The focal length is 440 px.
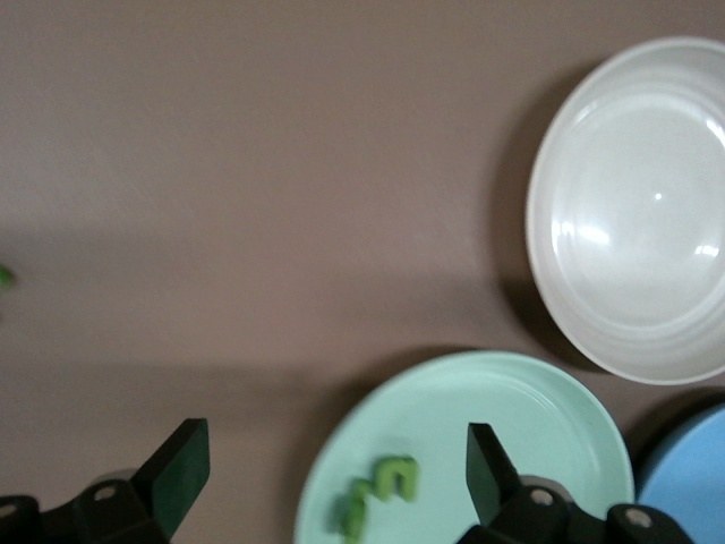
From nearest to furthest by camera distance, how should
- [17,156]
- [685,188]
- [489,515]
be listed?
1. [489,515]
2. [17,156]
3. [685,188]

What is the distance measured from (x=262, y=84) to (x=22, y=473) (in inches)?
8.91

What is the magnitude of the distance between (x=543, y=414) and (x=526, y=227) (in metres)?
0.110

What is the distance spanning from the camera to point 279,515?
0.788 feet

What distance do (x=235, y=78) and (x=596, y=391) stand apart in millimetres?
274

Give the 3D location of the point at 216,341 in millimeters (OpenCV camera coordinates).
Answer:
(-77, 34, 227)

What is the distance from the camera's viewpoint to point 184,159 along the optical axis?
8.51 inches

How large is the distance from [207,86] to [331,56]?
64 millimetres

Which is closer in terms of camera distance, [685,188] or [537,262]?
[537,262]

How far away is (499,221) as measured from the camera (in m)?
0.249

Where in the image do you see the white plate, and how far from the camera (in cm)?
(634, 217), 26.1 cm

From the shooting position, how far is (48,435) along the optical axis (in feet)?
0.708

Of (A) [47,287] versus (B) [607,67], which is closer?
(A) [47,287]

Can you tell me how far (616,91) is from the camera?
24.9 cm

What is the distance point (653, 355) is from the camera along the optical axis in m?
0.260

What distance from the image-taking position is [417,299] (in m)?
0.244

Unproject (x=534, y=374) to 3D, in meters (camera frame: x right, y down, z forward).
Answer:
(0.094, 0.055, 0.245)

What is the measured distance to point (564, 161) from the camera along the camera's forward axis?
0.248m
